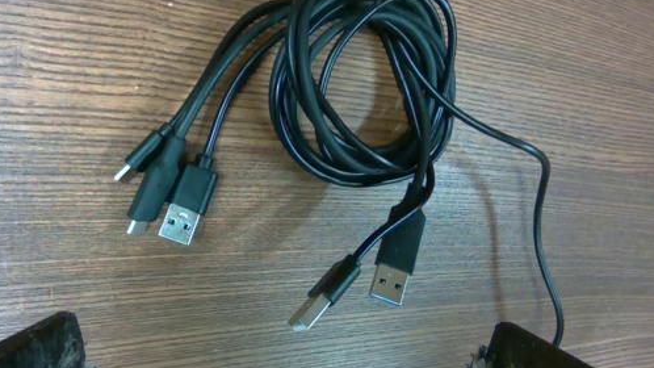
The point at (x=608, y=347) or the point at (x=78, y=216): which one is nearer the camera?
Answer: The point at (x=78, y=216).
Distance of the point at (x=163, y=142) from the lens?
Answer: About 15.1 centimeters.
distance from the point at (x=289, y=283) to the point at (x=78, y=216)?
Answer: About 9.2 centimeters.
